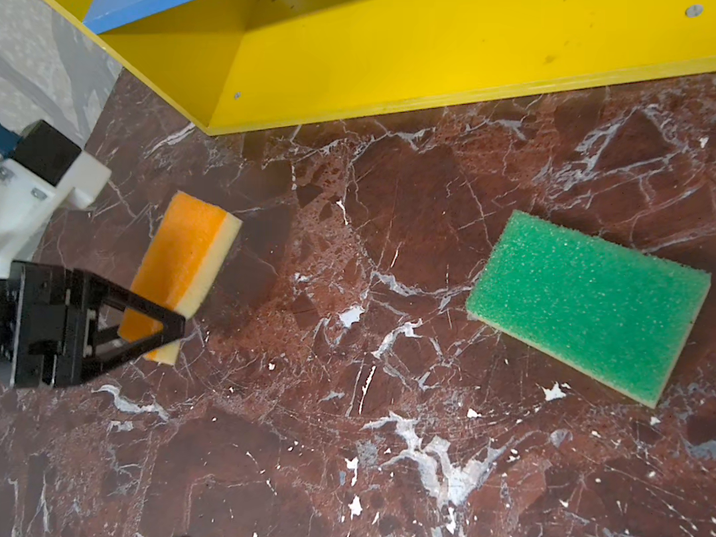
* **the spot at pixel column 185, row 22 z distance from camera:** 51cm
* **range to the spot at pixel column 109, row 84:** 81cm
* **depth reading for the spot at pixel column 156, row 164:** 59cm
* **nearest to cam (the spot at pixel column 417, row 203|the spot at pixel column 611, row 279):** The spot at pixel column 611, row 279
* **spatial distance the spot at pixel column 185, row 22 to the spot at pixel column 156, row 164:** 16cm
